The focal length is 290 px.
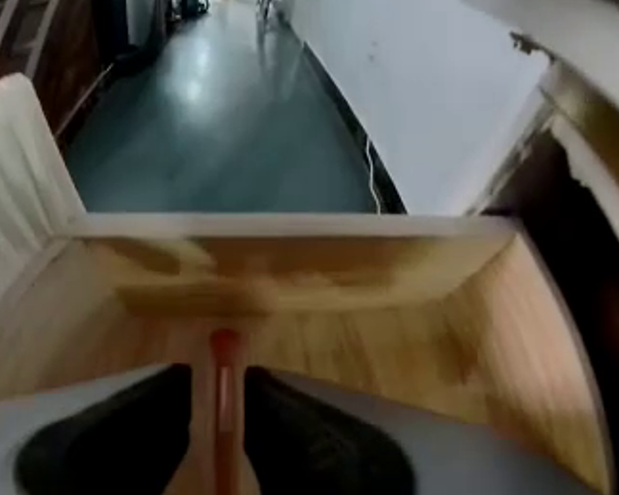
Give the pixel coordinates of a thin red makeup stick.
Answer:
(222, 446)

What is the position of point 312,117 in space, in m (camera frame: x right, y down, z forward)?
(0.041, -0.705, 1.517)

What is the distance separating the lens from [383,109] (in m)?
1.30

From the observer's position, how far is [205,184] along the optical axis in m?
1.02

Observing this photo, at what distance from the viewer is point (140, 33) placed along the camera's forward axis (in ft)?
4.11

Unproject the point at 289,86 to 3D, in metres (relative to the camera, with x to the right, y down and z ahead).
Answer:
(-0.083, -1.010, 1.686)

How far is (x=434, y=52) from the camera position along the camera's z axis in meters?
0.93

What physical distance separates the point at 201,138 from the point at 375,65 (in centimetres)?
92.6

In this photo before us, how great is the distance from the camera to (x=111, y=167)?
3.028 feet

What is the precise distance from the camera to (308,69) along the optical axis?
6.332ft

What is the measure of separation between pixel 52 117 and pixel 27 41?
32.3cm

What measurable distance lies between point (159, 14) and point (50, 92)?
3.862 feet

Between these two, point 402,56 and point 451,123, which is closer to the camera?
point 451,123

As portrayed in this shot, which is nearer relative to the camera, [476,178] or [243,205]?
[476,178]

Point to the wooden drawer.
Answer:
(409, 310)

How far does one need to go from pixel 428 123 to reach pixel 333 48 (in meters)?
1.14

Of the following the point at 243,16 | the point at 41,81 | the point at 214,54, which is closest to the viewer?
the point at 41,81

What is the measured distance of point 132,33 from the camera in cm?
120.6

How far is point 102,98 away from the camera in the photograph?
3.744ft
